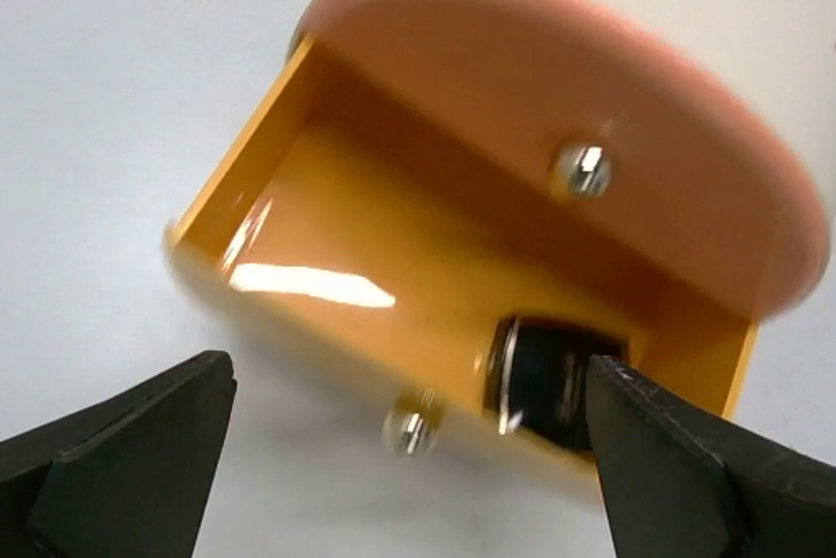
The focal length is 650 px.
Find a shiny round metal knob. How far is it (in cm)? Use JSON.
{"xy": [585, 165], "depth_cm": 20.8}
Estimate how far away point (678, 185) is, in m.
0.21
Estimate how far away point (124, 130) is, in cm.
38.3
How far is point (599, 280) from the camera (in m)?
0.33
